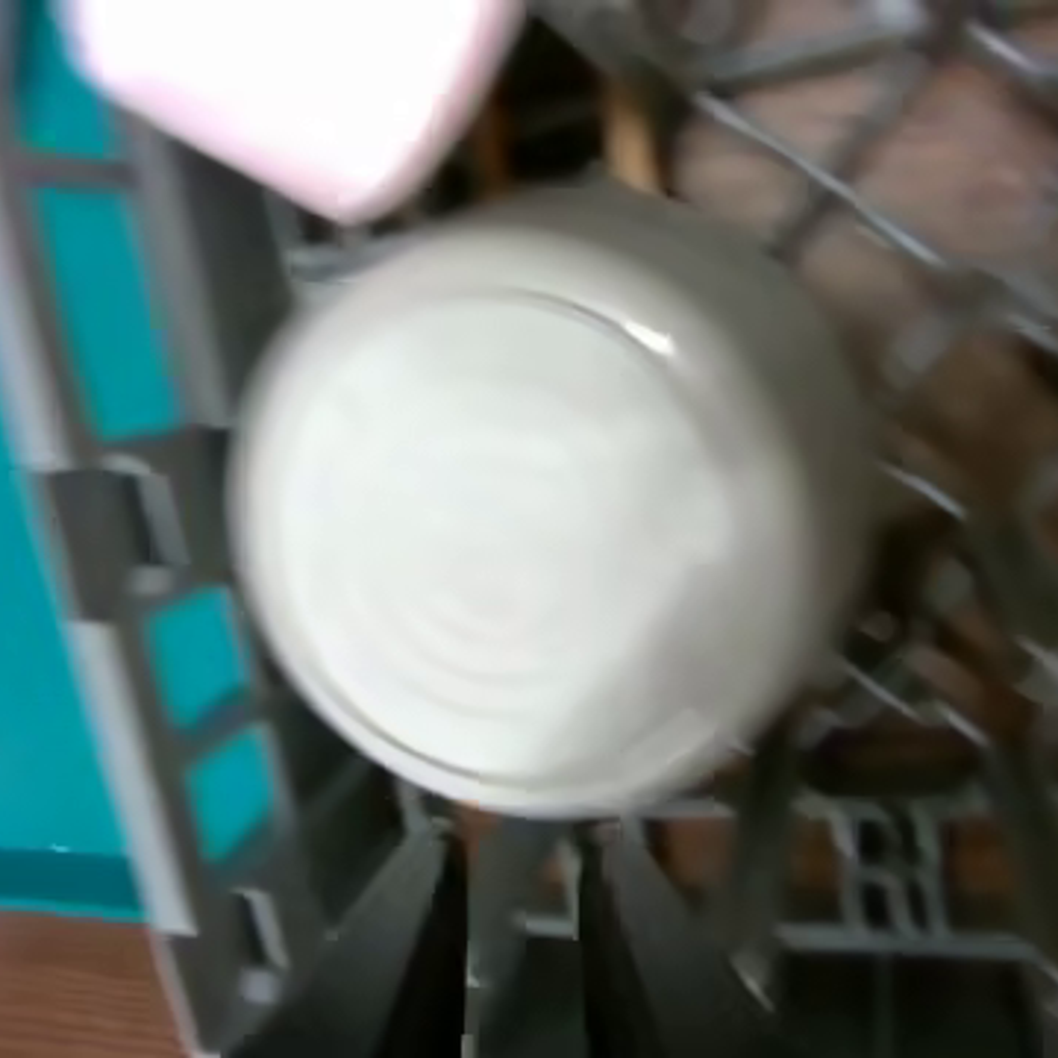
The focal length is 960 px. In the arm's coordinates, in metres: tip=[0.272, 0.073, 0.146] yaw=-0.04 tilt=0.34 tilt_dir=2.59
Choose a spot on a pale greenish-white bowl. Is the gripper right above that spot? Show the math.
Pale greenish-white bowl: pixel (542, 501)
Spot straight below the gripper: (630, 656)
Gap right in the image ≈ -0.016 m
Gap up in the image ≈ 0.022 m
Image right, in the arm's axes = (cos(yaw), sin(yaw)) = (cos(-0.04), sin(-0.04)) = (0.999, -0.040)
Image up, in the arm's axes = (-sin(yaw), cos(yaw)) = (0.040, 0.999)
Move = gap right × image right + gap up × image up = -0.016 × (0.999, -0.040) + 0.022 × (0.040, 0.999) = (-0.015, 0.023) m
New position = tip + move = (0.272, 0.073) + (-0.015, 0.023) = (0.257, 0.096) m
Distance to move = √((-0.015)² + 0.023²) = 0.027 m
Lined up (within 0.02 m)? 0.027 ≥ 0.02, so no
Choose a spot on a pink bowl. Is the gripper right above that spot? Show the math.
Pink bowl: pixel (295, 92)
Spot straight below the gripper: (630, 656)
Gap right in the image ≈ -0.054 m
Gap up in the image ≈ 0.084 m
Image right, in the arm's axes = (cos(yaw), sin(yaw)) = (cos(-0.04), sin(-0.04)) = (0.999, -0.040)
Image up, in the arm's axes = (-sin(yaw), cos(yaw)) = (0.040, 0.999)
Move = gap right × image right + gap up × image up = -0.054 × (0.999, -0.040) + 0.084 × (0.040, 0.999) = (-0.051, 0.086) m
New position = tip + move = (0.272, 0.073) + (-0.051, 0.086) = (0.221, 0.159) m
Distance to move = √((-0.051)² + 0.086²) = 0.100 m
Lined up (within 0.02 m)? 0.100 ≥ 0.02, so no
